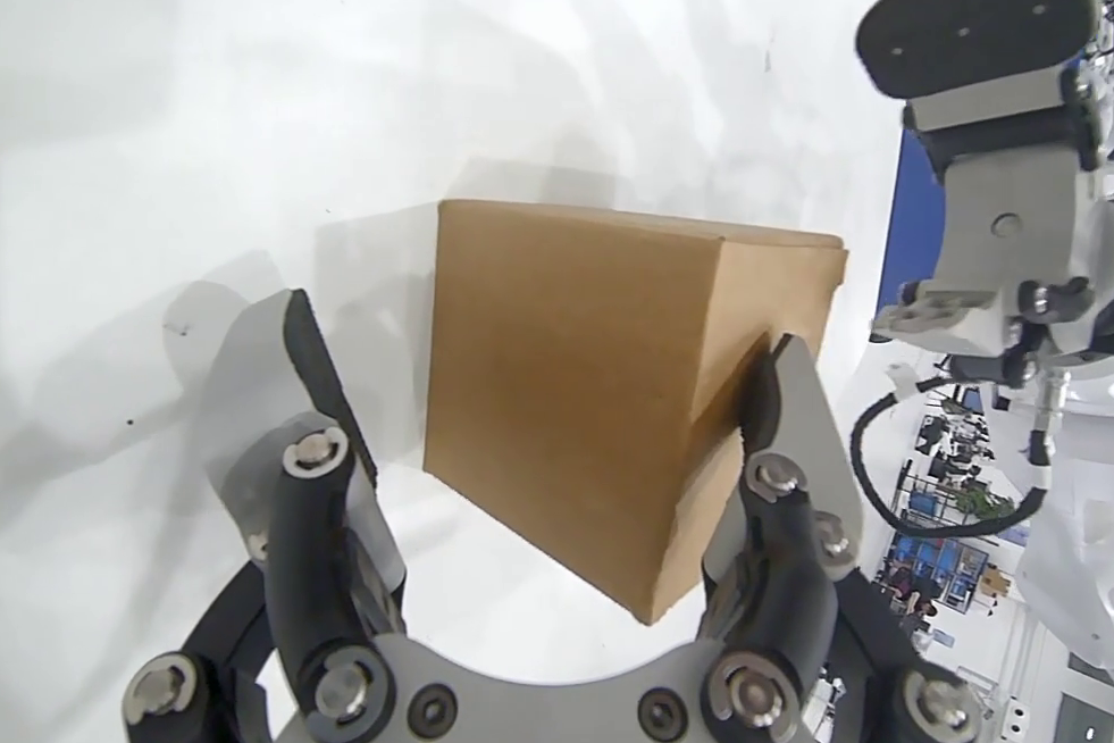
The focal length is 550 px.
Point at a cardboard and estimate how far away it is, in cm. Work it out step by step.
Position in the image: (594, 347)
Opposite edges: (603, 591), (645, 216)
Size in pixels = √((645 − 603)² + (591 − 216)²) = 377 px
True size ≈ 8.4 cm
Depth = focal length × true size / size in pixels = 550 × 8.4 / 377 = 12.3 cm
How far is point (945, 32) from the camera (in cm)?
15.7
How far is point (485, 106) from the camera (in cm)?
14.9
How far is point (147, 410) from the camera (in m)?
0.11
